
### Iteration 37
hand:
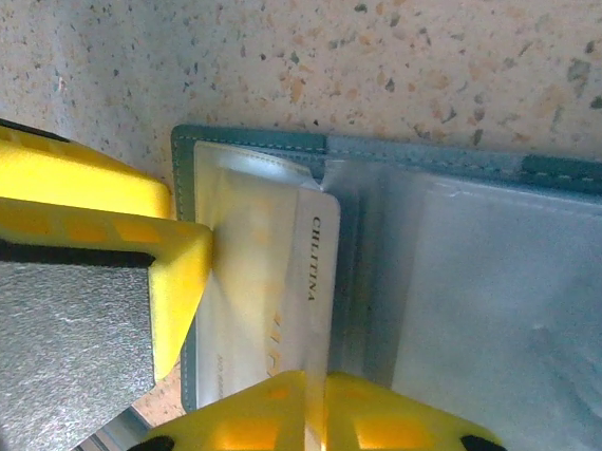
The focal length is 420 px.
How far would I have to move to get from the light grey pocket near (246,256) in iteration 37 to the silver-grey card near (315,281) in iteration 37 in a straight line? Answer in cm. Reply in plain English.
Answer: Somewhere around 2.7 cm.

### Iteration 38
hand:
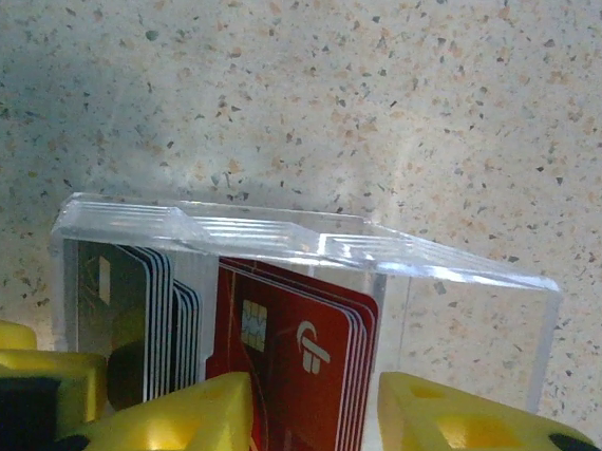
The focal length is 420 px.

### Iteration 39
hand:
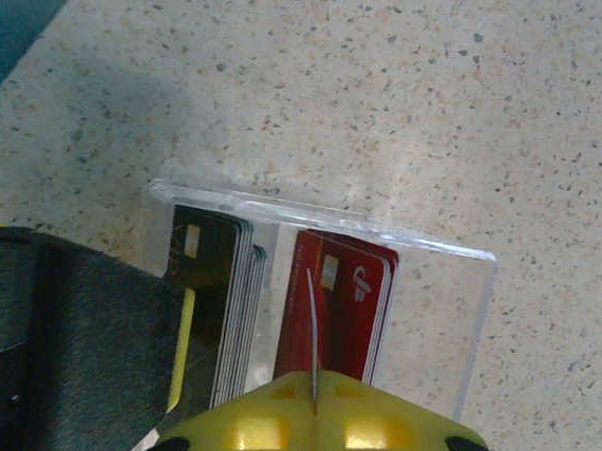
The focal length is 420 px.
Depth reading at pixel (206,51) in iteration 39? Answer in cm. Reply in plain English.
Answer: Depth: 16.7 cm.
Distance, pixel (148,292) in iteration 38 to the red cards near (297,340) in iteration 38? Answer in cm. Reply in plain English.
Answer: My estimate is 3.2 cm.
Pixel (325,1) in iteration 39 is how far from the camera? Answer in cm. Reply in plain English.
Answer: 17.0 cm, roughly.
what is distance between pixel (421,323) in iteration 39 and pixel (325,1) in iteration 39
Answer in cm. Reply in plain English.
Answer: About 14.6 cm, straight-line.
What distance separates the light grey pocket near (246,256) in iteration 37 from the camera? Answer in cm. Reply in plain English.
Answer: Roughly 11.4 cm from the viewpoint.
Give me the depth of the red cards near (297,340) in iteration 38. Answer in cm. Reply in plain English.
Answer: About 8.6 cm from the camera.
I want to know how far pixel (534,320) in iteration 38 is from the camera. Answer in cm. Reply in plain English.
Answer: I'd estimate 14.8 cm.
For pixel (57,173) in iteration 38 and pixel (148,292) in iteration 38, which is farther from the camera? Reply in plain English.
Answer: Pixel (57,173) in iteration 38, by depth.
